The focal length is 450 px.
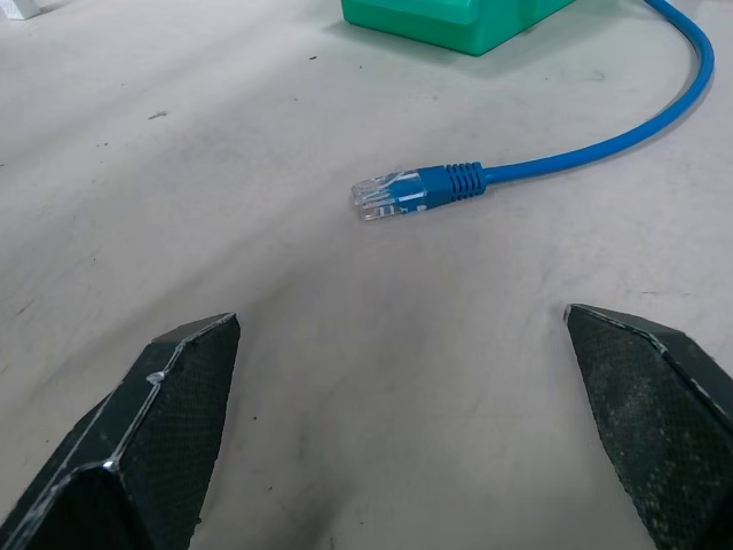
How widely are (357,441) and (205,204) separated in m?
0.092

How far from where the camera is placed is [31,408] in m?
0.103

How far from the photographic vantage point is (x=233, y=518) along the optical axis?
0.276 ft

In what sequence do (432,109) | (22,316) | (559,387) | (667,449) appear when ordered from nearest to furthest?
(667,449)
(559,387)
(22,316)
(432,109)

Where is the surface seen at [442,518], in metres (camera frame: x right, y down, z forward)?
(0.015, 0.044, 0.081)

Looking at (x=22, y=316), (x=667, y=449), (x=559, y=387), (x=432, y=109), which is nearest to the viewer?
(x=667, y=449)

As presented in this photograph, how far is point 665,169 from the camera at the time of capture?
0.130 m

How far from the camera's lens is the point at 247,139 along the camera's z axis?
0.168m

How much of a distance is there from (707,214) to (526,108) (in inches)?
2.66

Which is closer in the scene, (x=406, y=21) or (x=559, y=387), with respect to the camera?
(x=559, y=387)

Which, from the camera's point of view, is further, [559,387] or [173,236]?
[173,236]

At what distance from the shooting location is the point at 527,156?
0.462 feet

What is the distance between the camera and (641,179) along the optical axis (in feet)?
0.421

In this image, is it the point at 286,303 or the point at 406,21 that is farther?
the point at 406,21

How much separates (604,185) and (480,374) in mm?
72

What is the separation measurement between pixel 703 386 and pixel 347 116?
14.2 cm

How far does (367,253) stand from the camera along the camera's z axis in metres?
0.122

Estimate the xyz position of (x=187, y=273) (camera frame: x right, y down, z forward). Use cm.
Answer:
(-4.8, 0.0, 12.5)

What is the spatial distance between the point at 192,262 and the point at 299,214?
0.110 feet

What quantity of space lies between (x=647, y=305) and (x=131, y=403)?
0.108m

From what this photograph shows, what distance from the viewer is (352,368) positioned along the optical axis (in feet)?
0.334

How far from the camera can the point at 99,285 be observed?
0.126 m

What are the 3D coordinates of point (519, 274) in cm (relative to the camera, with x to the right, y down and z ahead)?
(4.0, 0.0, 11.3)
